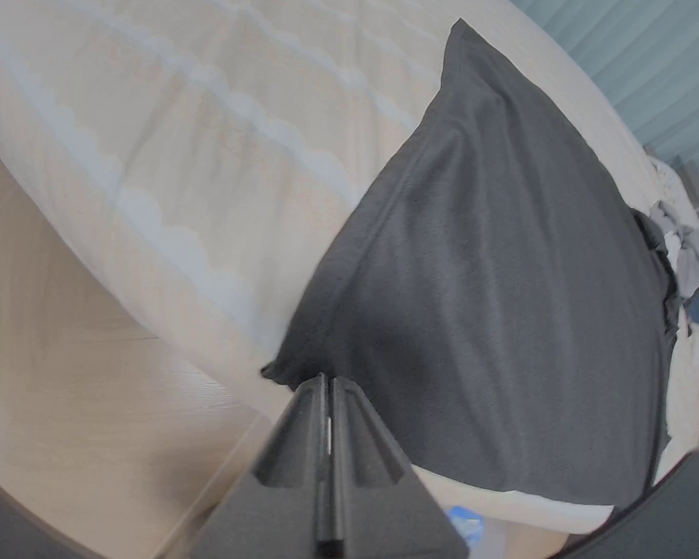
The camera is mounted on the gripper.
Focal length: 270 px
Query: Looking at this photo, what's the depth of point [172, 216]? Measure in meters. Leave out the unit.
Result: 0.095
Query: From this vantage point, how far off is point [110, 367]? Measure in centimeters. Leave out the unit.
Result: 38.9
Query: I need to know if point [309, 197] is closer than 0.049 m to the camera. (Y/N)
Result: N
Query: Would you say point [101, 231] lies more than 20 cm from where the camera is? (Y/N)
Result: N
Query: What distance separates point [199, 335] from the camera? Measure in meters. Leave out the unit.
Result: 0.102
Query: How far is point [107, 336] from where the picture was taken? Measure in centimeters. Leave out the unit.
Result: 39.7
